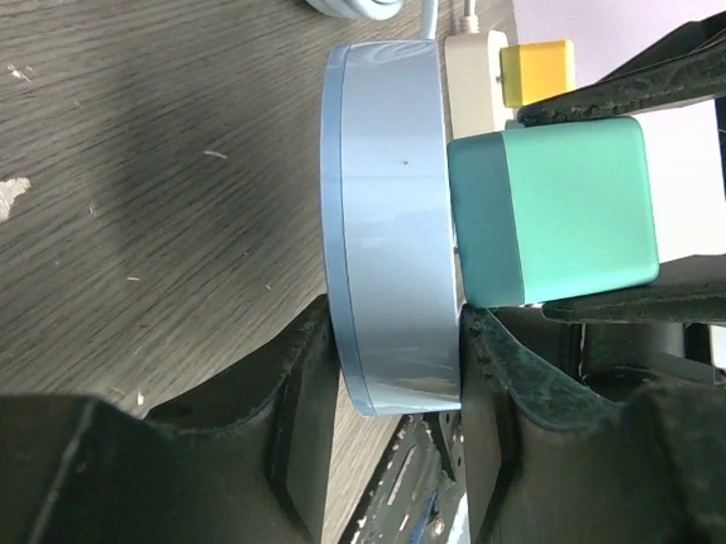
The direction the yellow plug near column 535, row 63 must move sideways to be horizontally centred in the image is left.
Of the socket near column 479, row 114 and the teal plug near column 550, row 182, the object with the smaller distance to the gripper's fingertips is the teal plug.
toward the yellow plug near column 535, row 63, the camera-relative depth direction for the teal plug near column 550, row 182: farther
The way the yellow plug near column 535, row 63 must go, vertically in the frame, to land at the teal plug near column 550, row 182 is down.
